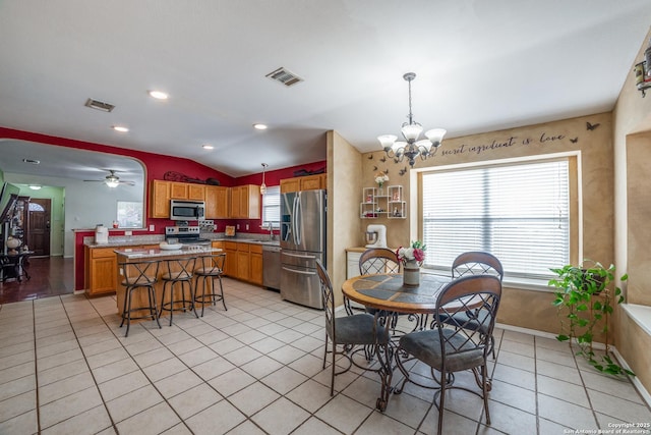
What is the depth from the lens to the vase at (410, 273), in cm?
251.6
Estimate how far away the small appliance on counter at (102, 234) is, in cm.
487.1
